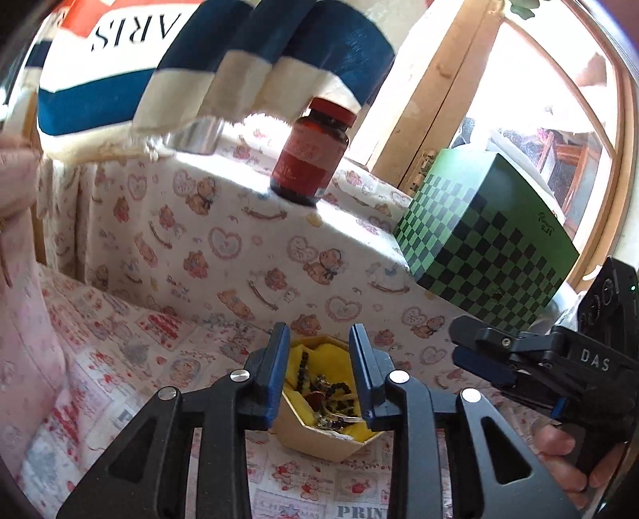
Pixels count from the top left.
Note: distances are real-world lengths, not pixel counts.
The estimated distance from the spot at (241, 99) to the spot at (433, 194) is 21 centimeters.
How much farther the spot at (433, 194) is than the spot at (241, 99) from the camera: 11 centimeters.
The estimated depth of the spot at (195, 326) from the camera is 25 centimeters.
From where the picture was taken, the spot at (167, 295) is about 25 centimeters away.
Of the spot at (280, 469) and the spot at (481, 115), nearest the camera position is the spot at (280, 469).
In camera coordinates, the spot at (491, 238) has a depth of 17 centimeters.
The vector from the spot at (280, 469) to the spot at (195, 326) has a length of 18 centimeters.
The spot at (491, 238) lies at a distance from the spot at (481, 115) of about 71 centimeters.
